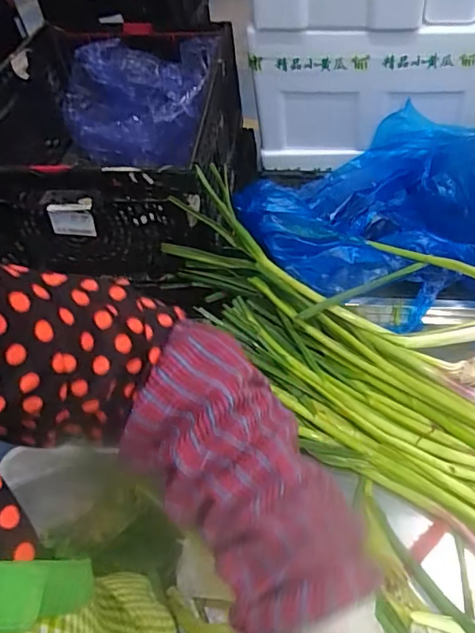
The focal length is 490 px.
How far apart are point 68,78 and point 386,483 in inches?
42.76

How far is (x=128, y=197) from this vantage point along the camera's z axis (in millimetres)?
751

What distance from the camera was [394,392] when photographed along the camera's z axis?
0.62 metres

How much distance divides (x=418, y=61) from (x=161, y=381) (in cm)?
82.1

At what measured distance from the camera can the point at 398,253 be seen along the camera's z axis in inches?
29.33

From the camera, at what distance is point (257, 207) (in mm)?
726

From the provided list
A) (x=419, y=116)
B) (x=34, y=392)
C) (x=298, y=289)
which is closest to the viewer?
(x=34, y=392)

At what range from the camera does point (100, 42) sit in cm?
110.8

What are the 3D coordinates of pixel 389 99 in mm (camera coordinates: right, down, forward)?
(308, -426, 929)

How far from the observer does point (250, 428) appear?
12.58 inches

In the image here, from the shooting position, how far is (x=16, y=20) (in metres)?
2.38

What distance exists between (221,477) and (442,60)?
34.05 inches

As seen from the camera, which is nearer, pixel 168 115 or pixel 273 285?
pixel 273 285

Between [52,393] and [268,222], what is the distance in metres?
0.50

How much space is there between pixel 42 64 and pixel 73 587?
121.7 centimetres

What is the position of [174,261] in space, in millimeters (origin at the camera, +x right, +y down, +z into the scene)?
(-86, -85, 807)

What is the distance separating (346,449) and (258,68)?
0.73 metres

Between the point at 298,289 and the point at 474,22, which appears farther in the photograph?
the point at 474,22

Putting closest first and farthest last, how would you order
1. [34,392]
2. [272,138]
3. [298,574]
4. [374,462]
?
1. [298,574]
2. [34,392]
3. [374,462]
4. [272,138]

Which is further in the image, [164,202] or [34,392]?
[164,202]

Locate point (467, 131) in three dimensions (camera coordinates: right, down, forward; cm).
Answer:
(42.2, -33.3, 82.4)

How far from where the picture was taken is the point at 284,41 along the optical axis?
0.89 metres

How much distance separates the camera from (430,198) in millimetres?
823
